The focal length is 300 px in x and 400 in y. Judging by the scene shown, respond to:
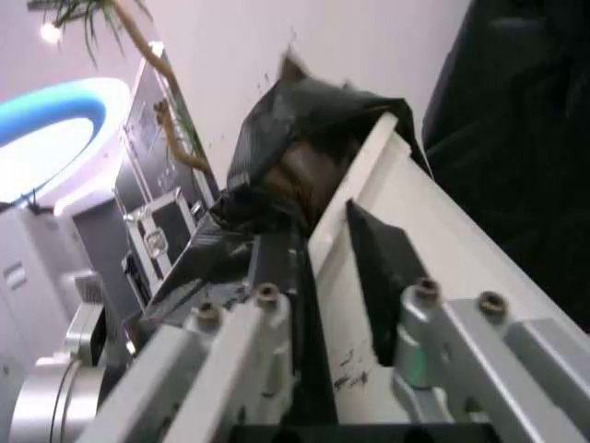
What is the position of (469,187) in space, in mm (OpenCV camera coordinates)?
(227, -37, 376)

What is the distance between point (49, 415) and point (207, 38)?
0.66 metres

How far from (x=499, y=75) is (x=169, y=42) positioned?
2.609 ft

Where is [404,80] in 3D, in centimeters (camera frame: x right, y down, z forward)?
(17.1, -16.4, 44.6)

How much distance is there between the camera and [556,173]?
12.75 inches

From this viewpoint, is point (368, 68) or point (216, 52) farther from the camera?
point (216, 52)

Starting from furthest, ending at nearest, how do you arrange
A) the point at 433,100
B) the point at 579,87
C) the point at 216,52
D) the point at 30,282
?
the point at 30,282
the point at 216,52
the point at 433,100
the point at 579,87

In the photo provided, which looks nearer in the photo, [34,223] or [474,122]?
[474,122]

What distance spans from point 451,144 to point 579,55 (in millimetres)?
128

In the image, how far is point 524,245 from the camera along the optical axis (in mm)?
359

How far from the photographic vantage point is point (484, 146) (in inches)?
14.06

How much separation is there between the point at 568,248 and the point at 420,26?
275mm

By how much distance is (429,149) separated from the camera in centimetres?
39.6

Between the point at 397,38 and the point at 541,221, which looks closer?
the point at 541,221

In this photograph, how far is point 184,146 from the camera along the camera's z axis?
137.1cm

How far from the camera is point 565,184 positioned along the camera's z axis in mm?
322

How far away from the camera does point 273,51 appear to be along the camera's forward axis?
600 mm

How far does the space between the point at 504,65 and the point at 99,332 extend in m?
0.48

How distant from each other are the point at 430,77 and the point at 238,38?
16.40 inches

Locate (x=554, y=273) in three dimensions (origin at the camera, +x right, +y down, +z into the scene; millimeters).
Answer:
(313, 41, 350)

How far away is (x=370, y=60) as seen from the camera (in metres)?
0.47

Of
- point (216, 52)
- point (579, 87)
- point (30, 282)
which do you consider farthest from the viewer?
point (30, 282)

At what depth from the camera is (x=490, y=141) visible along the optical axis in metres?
0.35
